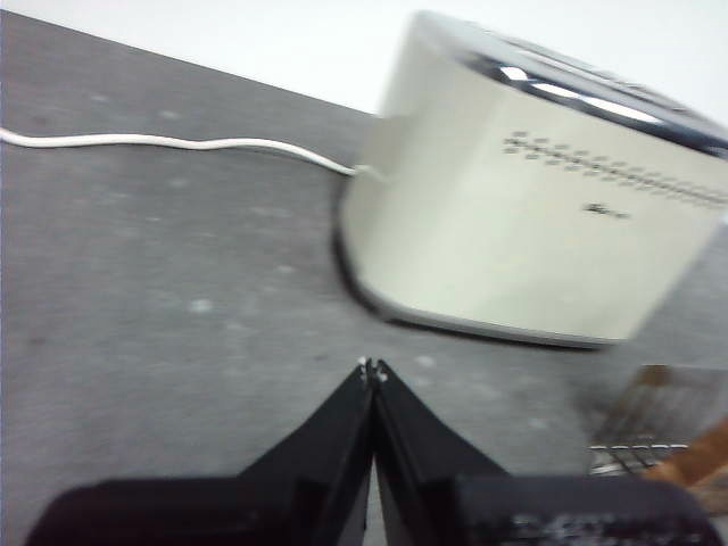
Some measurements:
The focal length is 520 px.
The camera depth at pixel (x=132, y=464) is 9in.
In camera coordinates, the rack at pixel (x=650, y=425) has a depth of 14in.
The toaster at pixel (x=512, y=216) sits 12in from the camera.
Pixel (x=63, y=262) sits 12in from the camera.
In the real scene, the rack at pixel (x=650, y=425) and the toaster at pixel (x=512, y=216) are separated by 7in, point to point.
The photo places pixel (x=403, y=215) at a depth of 12in.
